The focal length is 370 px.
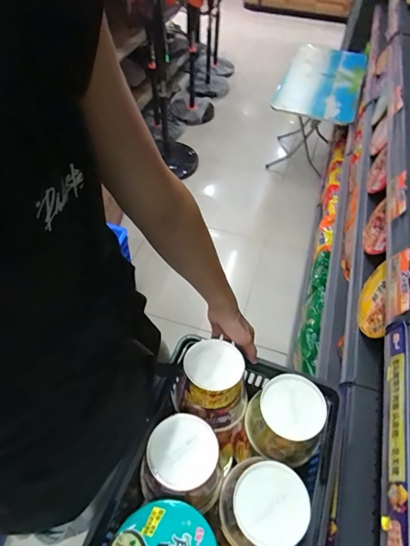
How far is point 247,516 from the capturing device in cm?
49.5

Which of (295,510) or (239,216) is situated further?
(239,216)

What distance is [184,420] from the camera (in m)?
0.563

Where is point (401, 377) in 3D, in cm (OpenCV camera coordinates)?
(27.3, 14.5, 51.3)

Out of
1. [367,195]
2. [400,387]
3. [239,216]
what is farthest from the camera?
[239,216]

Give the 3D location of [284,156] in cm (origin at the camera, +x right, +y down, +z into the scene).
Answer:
(53.7, -79.0, 249.1)

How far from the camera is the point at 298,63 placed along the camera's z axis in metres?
2.202

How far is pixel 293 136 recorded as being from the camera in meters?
2.434

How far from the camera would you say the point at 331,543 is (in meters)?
0.594

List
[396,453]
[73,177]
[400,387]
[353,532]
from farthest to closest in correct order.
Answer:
[353,532], [400,387], [396,453], [73,177]

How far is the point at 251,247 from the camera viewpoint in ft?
7.371

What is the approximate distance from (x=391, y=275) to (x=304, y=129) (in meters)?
1.919

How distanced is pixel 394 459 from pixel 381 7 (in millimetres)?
2434

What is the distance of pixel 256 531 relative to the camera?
1.587 feet

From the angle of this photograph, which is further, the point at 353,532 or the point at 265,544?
the point at 353,532

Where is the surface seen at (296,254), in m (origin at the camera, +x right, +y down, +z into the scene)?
(0.548, -0.114, 2.210)

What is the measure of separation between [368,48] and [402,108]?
1.737m

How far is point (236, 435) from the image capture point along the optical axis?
0.755 metres

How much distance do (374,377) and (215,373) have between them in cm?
36.9

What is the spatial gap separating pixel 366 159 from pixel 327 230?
392 mm

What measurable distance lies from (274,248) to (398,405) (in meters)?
1.938

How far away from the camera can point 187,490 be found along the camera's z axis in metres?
0.507

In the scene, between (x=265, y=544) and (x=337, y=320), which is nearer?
(x=265, y=544)
